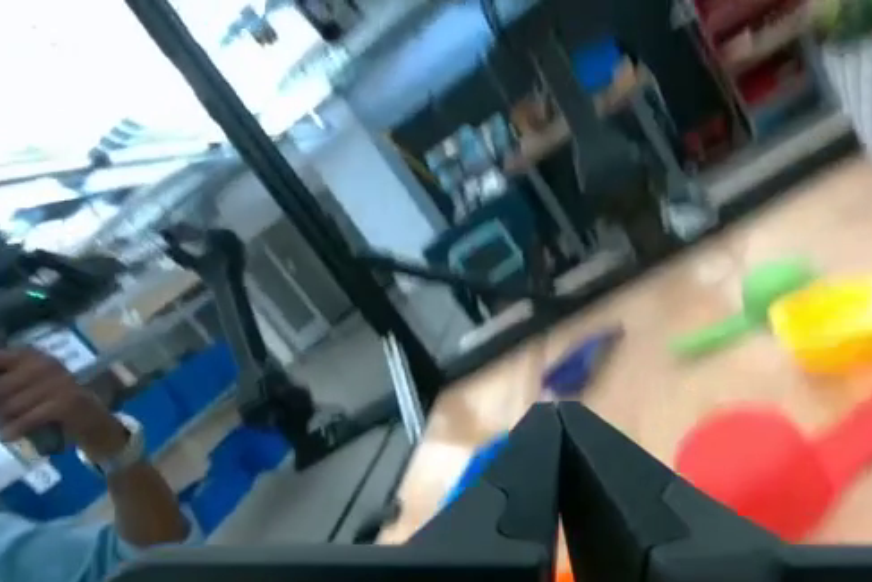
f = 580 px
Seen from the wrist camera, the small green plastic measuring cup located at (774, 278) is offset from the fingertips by 209 mm right.
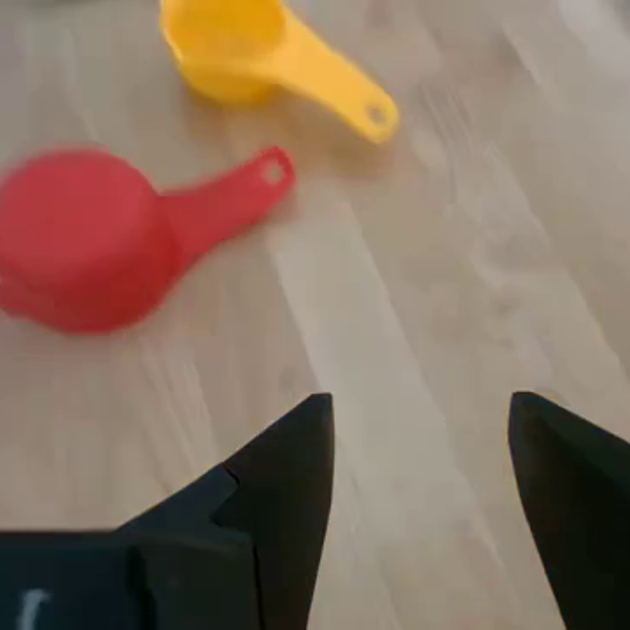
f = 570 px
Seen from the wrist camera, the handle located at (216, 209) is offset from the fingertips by 82 mm left.
